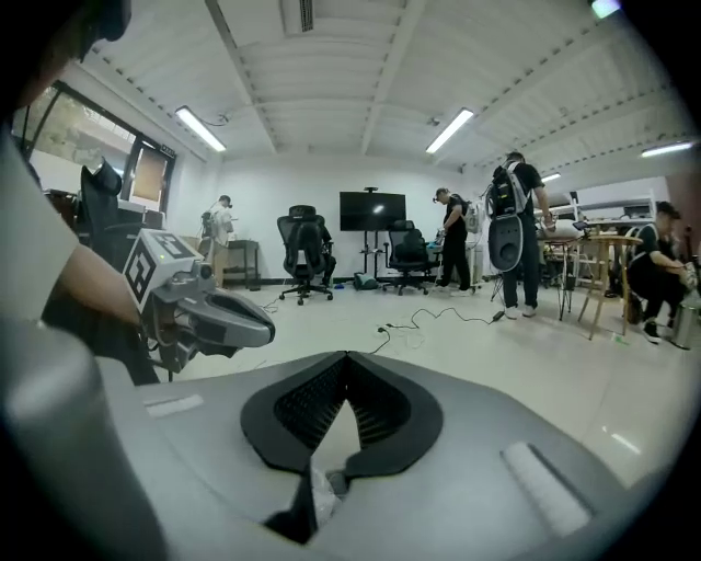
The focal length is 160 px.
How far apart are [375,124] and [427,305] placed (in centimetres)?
286.4

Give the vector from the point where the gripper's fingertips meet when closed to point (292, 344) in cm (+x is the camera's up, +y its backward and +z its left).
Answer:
(-35.7, -81.6, 33.6)

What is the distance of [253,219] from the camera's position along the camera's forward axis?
2.923m

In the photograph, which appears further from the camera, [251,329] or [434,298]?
[434,298]

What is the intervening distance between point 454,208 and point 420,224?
1402mm

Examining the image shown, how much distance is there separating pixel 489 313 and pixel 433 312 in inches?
22.03

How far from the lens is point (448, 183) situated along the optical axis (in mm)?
3228

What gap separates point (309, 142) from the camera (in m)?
2.752

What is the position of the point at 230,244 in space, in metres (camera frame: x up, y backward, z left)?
(0.542, -2.468, 2.062)

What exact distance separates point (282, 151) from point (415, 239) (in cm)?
320.5

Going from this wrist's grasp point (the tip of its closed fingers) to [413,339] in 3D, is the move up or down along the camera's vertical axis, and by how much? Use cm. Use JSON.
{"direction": "down", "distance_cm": 34.3}

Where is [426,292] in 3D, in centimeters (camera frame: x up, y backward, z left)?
(-22.0, -218.6, -106.8)

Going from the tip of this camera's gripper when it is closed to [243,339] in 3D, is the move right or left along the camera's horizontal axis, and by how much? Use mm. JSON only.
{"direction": "left", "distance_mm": 100}

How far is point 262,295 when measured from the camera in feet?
7.135

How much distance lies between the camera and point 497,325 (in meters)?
1.002

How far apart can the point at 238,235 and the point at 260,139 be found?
76.41 inches

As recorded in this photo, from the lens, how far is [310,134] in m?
2.507

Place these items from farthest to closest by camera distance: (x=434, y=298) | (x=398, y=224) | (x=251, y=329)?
(x=398, y=224), (x=434, y=298), (x=251, y=329)

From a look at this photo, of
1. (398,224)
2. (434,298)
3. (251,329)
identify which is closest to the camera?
(251,329)

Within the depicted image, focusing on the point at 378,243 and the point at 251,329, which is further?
the point at 378,243

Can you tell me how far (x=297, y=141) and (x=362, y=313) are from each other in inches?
136.50

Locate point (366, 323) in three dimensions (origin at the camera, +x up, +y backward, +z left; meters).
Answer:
(-0.369, -1.253, -0.125)

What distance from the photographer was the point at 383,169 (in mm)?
3073

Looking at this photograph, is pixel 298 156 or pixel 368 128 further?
pixel 298 156

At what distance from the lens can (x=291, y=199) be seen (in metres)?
2.964

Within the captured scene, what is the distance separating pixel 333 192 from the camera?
3027 mm

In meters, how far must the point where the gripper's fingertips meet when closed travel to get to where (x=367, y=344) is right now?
0.909
